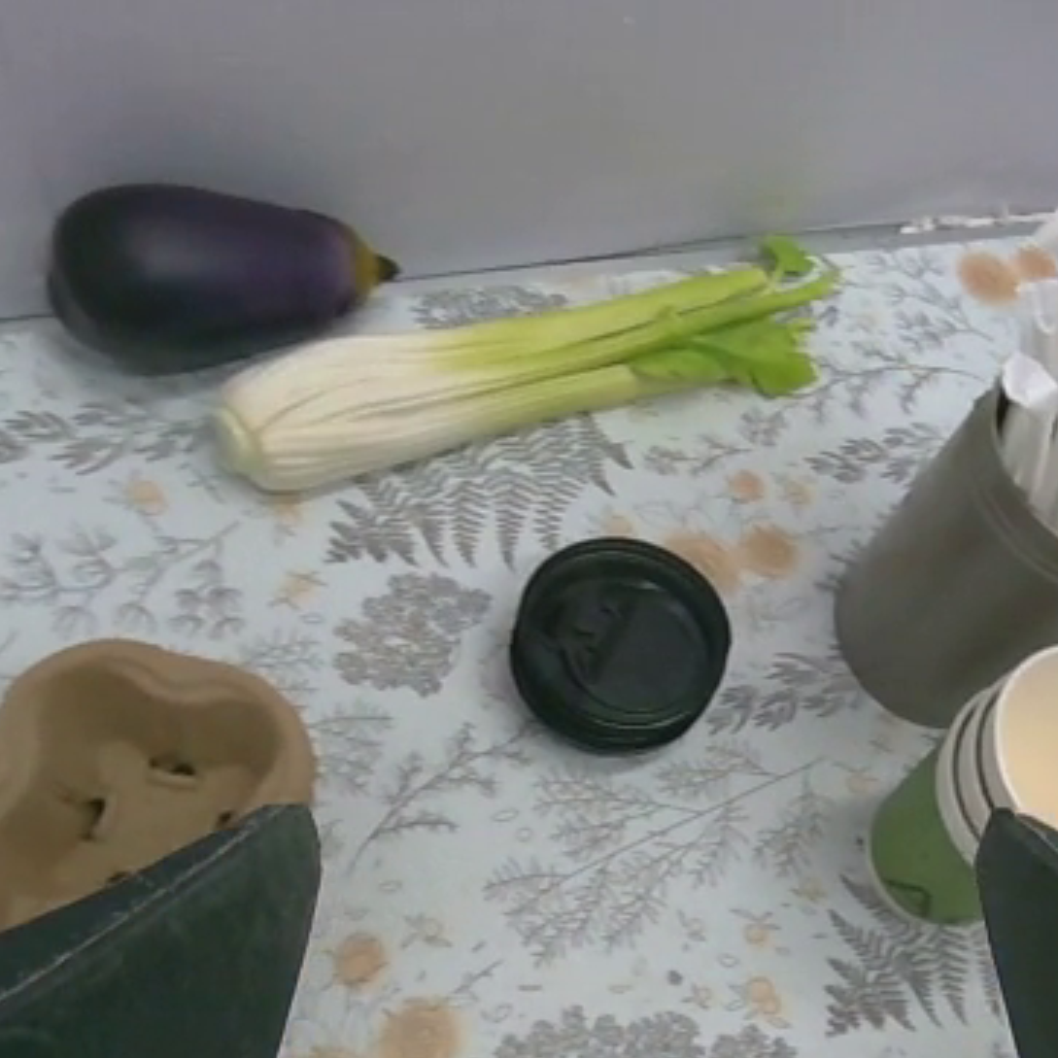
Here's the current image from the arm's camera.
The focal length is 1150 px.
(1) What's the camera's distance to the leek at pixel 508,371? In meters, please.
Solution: 0.536 meters or so.
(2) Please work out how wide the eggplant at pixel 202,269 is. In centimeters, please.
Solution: It measures about 7.2 centimeters.
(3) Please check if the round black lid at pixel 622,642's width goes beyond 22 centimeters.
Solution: no
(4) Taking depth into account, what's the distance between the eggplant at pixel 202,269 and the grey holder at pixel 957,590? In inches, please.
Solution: That's roughly 13.5 inches.
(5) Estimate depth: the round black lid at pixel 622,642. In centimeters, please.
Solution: That's 49.6 centimeters.
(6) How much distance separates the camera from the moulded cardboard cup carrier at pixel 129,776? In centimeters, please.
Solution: It's 42.2 centimeters away.
